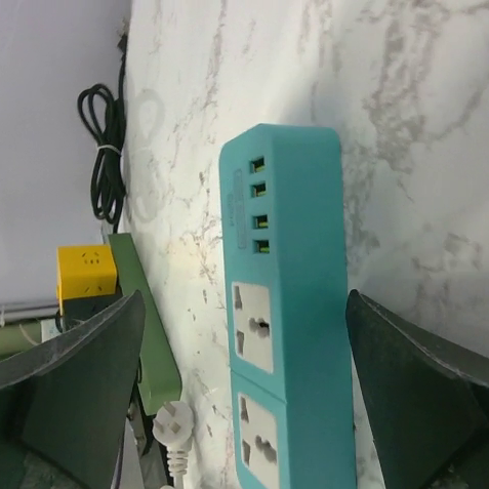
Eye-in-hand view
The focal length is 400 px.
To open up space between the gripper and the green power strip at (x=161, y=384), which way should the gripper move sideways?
right
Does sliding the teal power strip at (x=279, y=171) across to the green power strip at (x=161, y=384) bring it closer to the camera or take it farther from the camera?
farther
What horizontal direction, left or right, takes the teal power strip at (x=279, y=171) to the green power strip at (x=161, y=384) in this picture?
left
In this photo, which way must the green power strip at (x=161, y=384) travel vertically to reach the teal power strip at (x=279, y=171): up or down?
up
